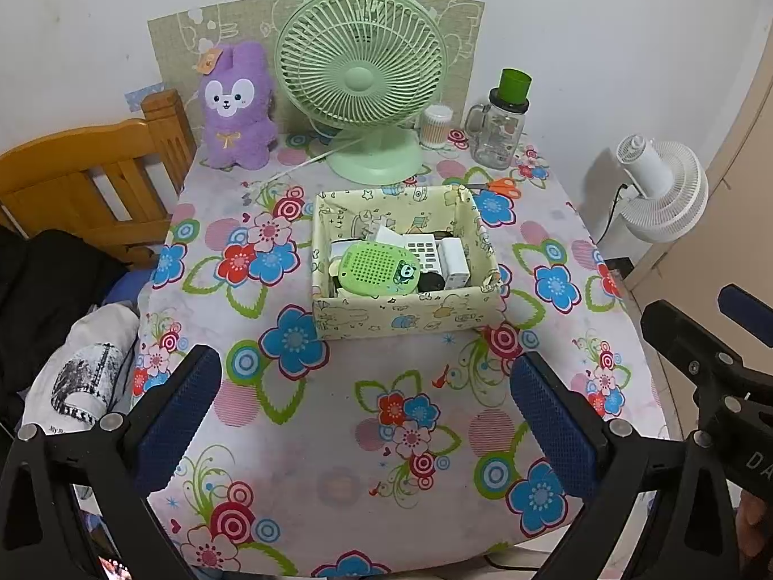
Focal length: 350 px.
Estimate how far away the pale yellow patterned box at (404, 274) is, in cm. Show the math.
True span ≈ 17.7 cm
Edge pixels: (397, 187), (409, 332)
Span in pixels = sqrt((409 - 397)^2 + (332 - 187)^2) = 145 px
Depth = focal length * true span / span in pixels = 350 * 17.7 / 145 = 42.7 cm
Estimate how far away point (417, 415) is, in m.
0.352
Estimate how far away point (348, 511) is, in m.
0.283
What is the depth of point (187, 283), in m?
0.448
